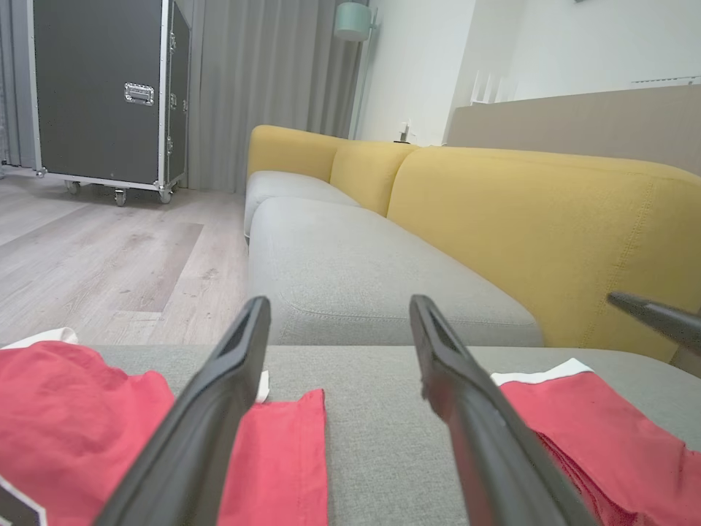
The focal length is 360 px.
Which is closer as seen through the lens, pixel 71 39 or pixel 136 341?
pixel 136 341

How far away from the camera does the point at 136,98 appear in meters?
2.058

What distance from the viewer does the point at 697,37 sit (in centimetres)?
106.3

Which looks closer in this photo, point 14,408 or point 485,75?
point 14,408

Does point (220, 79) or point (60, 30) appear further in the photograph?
point (220, 79)

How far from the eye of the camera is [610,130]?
1.035 m

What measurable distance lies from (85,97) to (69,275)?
135.0 cm

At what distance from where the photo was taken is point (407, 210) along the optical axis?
4.859ft

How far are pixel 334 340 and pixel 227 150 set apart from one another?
3124 mm

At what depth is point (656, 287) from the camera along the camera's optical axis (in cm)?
68.2

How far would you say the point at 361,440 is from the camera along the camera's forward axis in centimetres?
26.2

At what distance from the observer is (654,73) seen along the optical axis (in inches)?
46.38

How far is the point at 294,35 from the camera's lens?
314.9cm

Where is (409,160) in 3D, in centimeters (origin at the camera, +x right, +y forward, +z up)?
(25.1, 155.3, 43.5)

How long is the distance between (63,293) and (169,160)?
1518 mm

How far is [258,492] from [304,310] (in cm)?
39.4

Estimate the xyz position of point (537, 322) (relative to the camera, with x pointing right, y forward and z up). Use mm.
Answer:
(398, 764, -128)

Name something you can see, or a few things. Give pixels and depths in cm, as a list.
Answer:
- wooden floor (52, 256): 133.6 cm
- jersey (52, 408): 19.1 cm
- black wheeled case (103, 88): 199.2 cm
